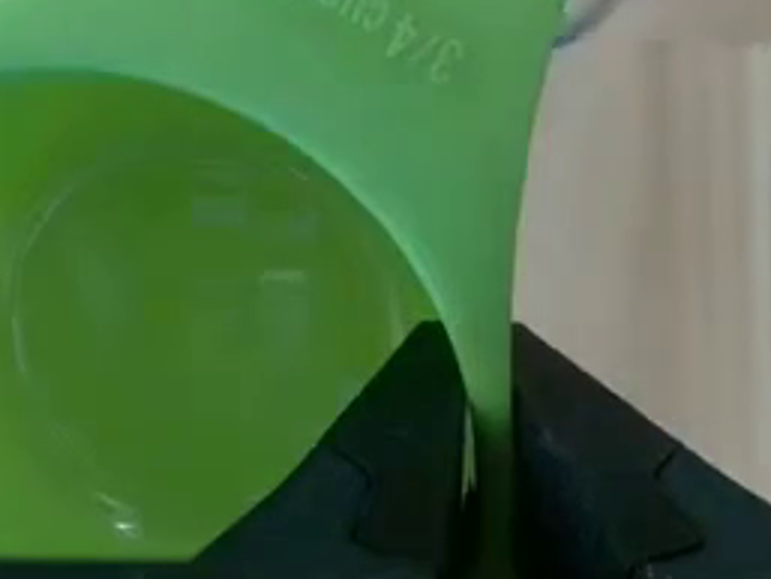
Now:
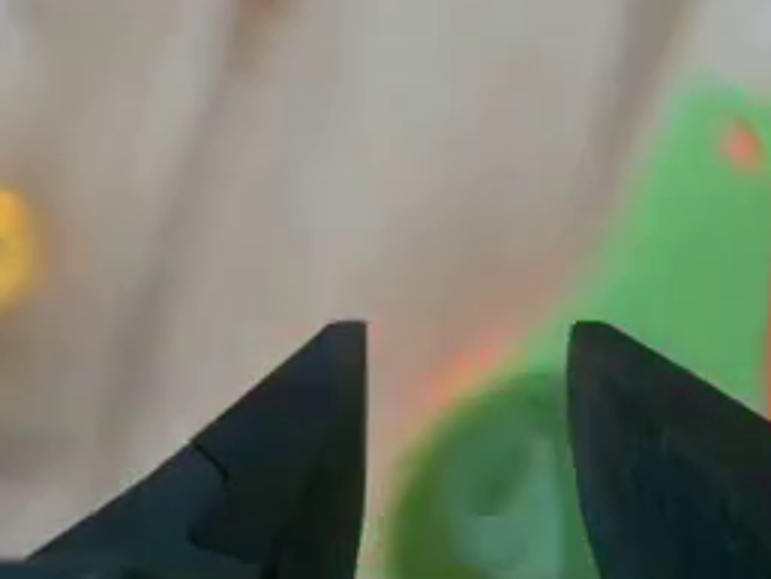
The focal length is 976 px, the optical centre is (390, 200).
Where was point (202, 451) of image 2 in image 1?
on the gripper
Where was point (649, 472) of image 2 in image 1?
on the gripper
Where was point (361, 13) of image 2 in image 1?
out of view
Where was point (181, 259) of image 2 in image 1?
out of view
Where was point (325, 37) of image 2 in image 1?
out of view
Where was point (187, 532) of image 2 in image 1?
on the gripper
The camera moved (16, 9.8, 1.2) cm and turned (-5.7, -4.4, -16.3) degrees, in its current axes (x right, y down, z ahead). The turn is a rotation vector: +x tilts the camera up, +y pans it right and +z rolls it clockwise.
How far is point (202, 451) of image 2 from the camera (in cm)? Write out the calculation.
In image 1: it moves with the camera, so can't triangulate
Depth ~ 7.3 cm
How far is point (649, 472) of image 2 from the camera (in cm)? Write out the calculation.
In image 1: it moves with the camera, so can't triangulate
Depth ~ 8.1 cm
